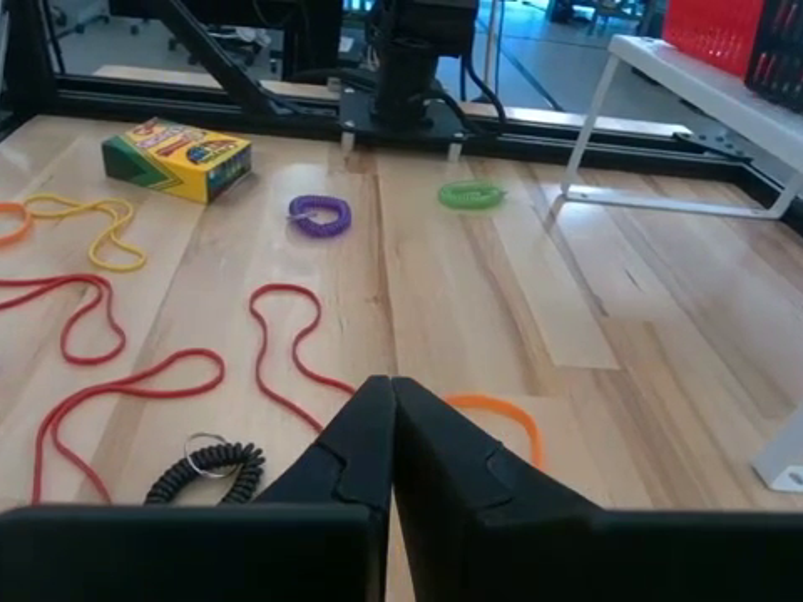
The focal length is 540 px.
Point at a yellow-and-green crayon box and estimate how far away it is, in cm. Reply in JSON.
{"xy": [181, 159], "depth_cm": 41.8}
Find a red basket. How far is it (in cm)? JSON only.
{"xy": [710, 25], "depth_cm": 36.2}
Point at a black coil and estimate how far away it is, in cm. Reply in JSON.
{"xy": [230, 454], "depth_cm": 23.2}
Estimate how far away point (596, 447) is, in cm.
26.9
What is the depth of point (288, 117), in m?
0.54
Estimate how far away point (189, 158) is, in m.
0.42
